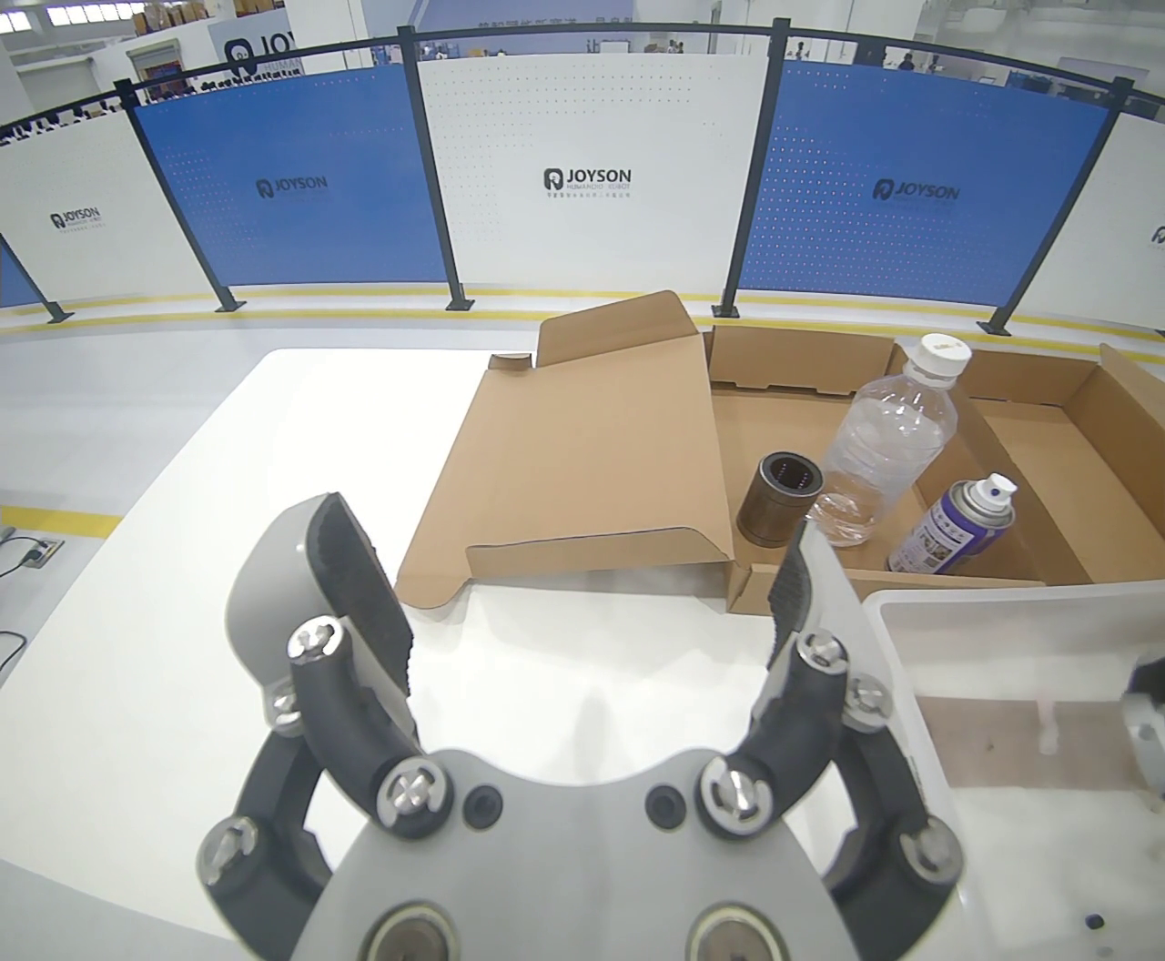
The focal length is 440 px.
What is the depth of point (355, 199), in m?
2.143
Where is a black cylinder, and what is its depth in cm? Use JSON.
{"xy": [777, 497], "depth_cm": 33.4}
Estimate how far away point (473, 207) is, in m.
2.127
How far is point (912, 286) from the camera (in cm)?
216.9
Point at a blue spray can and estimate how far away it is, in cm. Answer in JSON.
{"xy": [950, 526], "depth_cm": 29.3}
